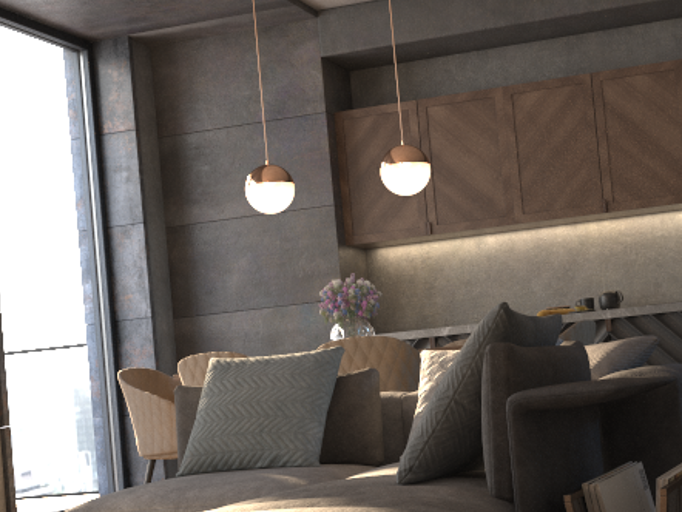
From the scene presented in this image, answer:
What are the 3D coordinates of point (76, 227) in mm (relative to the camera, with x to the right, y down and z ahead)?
(-1619, -170, 8677)

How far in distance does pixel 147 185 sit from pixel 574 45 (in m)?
2.89

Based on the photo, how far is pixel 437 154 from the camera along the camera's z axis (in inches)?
340

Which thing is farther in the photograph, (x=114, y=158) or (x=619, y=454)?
(x=114, y=158)

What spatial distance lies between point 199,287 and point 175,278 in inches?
7.6

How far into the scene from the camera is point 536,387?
3067 millimetres

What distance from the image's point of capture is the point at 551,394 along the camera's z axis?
9.39ft

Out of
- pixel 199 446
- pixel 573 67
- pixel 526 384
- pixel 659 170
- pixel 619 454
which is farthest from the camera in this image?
pixel 573 67

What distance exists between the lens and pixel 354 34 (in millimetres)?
8733

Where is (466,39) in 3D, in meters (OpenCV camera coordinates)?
(0.80, -1.36, 8.62)

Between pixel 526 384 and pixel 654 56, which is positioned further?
pixel 654 56

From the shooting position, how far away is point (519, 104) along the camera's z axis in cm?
845

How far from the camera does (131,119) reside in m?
8.91

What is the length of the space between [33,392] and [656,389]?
16.8ft

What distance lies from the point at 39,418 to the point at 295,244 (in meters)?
1.91

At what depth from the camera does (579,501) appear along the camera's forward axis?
2861 mm

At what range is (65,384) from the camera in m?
8.35

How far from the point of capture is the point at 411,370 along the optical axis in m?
5.62

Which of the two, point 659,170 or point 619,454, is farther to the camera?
point 659,170

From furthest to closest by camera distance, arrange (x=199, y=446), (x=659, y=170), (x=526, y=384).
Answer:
1. (x=659, y=170)
2. (x=199, y=446)
3. (x=526, y=384)

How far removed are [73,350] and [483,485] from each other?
5.64 metres

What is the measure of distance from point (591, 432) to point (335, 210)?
534 centimetres

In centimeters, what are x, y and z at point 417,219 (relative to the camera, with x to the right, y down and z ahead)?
(49, -23, 865)
